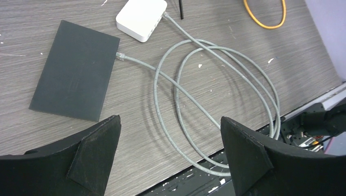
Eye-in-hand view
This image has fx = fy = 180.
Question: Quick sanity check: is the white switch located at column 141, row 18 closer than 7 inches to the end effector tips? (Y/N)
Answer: N

